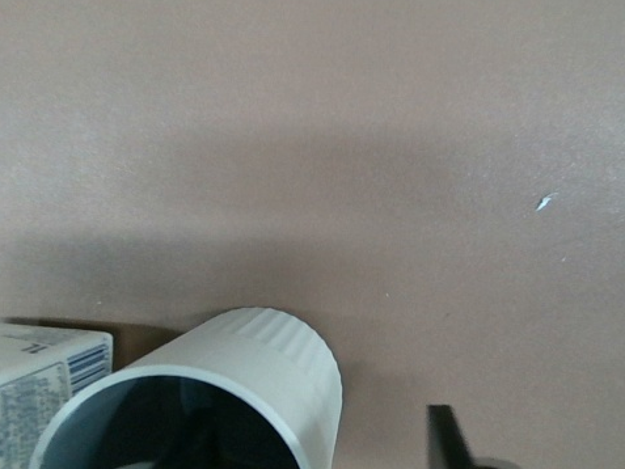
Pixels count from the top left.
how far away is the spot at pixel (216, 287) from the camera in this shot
0.229 m.
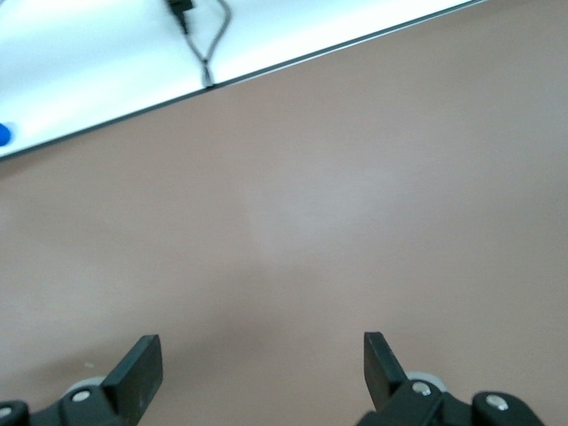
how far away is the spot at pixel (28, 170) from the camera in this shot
0.566 m.
